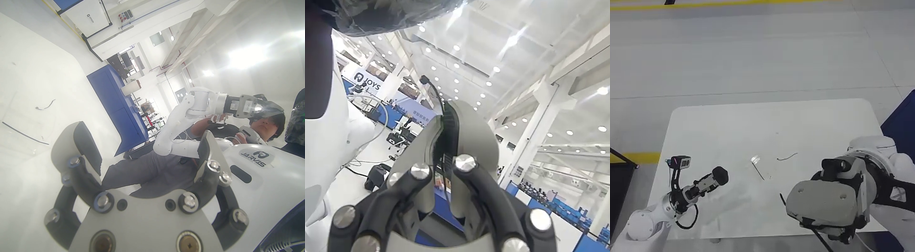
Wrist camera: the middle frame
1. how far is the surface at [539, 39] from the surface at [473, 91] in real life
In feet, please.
11.7
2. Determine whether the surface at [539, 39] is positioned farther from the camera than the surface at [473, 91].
no
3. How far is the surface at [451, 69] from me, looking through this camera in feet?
24.1
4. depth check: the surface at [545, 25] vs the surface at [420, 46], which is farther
surface at [420, 46]
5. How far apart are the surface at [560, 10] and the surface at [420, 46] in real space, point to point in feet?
14.8
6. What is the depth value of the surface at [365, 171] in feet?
10.7
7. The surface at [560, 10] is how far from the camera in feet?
12.6
